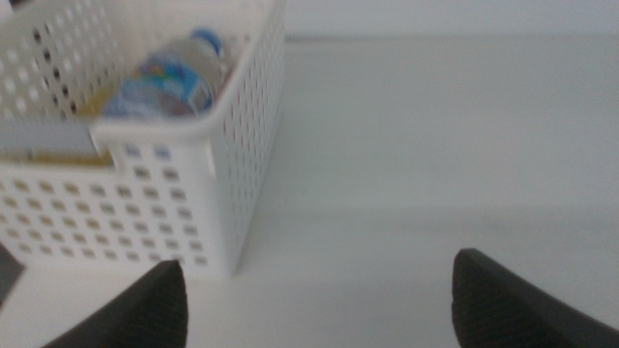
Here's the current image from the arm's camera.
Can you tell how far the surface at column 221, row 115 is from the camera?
21.7 centimeters.
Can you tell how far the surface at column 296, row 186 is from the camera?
36.8 centimeters.
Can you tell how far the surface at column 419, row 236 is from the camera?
32.1 centimeters.
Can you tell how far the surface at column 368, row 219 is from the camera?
33.6 centimeters.
